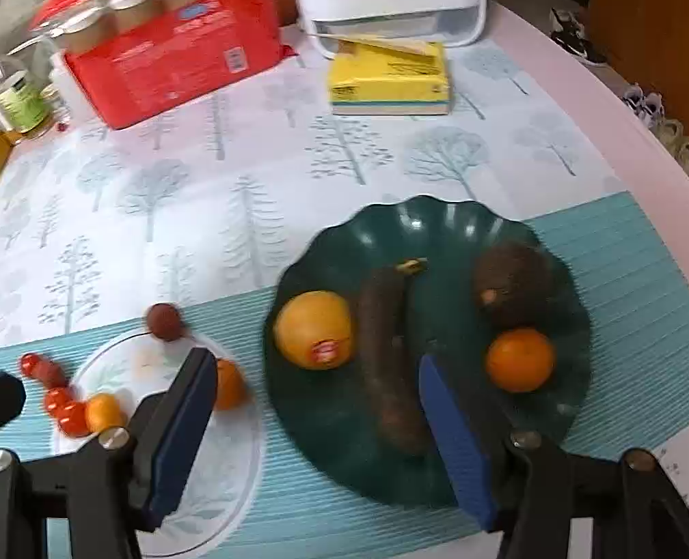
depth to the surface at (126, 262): 0.377 m
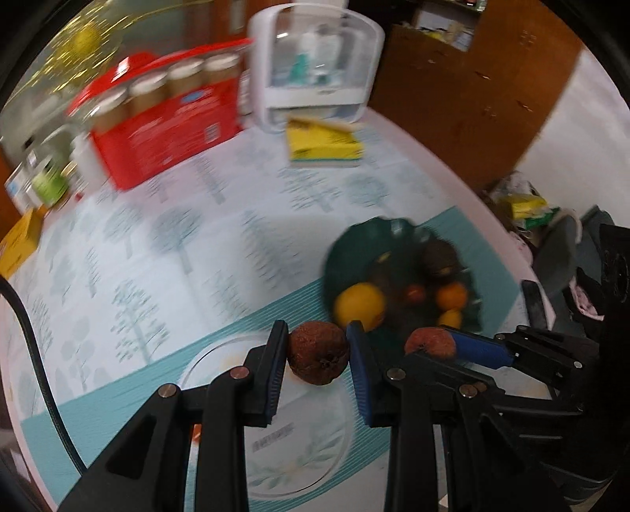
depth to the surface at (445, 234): 0.378 m
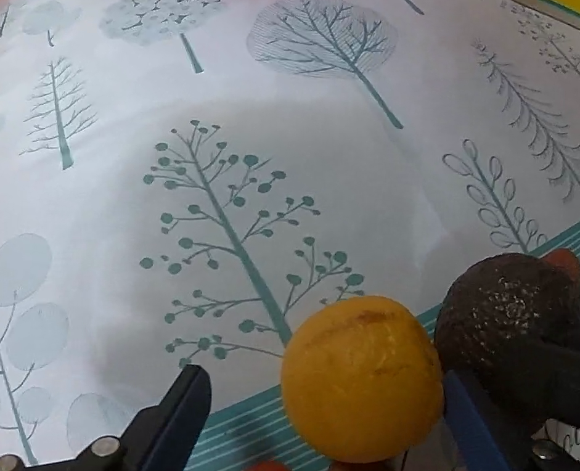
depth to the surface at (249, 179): 0.165 m
